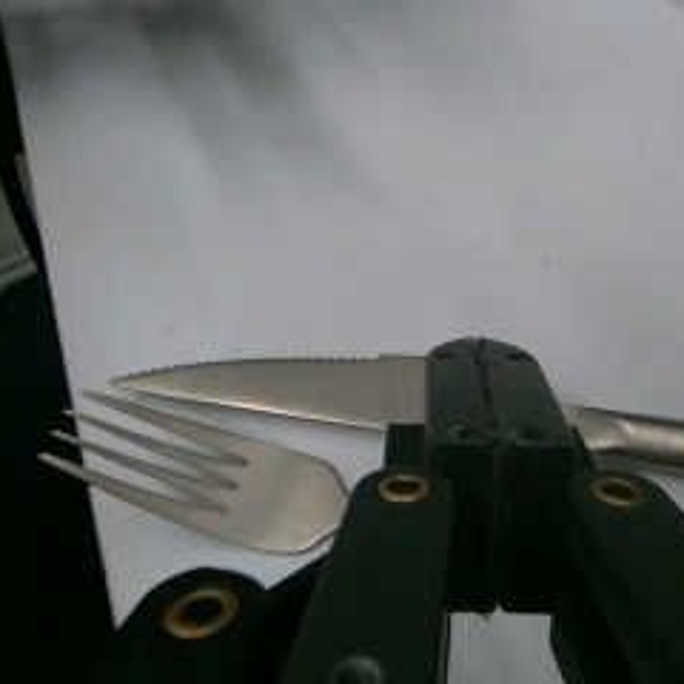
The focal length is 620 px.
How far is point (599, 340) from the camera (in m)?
0.151
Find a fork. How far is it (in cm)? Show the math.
Location: (269, 491)
Edges: (180, 523), (209, 425)
Size in the image = √((209 - 180)² + (523 - 425)²) = 102 px
Real size ≈ 2.5 cm
Distance from the camera = focal length × real size / size in the image = 620 × 2.5 / 102 = 15.2 cm
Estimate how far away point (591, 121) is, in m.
0.194
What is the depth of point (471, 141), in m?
0.199
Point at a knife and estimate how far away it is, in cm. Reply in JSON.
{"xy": [366, 391], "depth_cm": 15.4}
